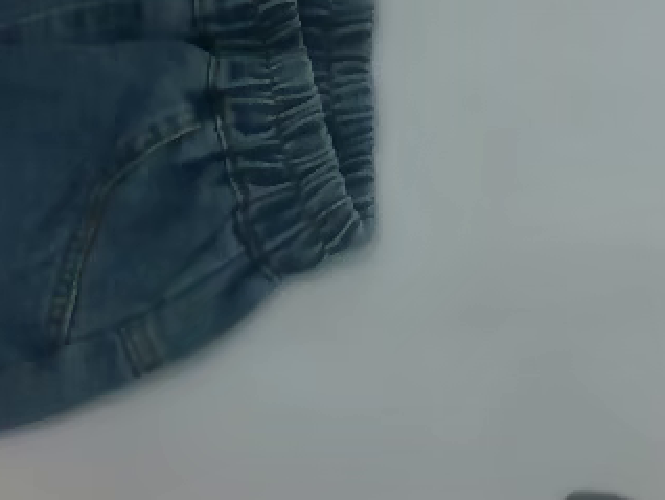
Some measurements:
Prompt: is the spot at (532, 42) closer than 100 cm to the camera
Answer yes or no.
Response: Yes.

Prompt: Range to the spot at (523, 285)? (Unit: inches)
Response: 18.5 in, roughly.

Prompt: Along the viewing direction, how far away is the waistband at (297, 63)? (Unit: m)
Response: Roughly 0.530 m from the viewpoint.

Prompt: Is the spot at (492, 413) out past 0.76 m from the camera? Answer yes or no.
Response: No.

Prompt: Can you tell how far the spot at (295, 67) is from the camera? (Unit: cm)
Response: About 52.8 cm.

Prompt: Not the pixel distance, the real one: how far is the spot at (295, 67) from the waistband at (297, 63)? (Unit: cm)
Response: I get 0.3 cm.

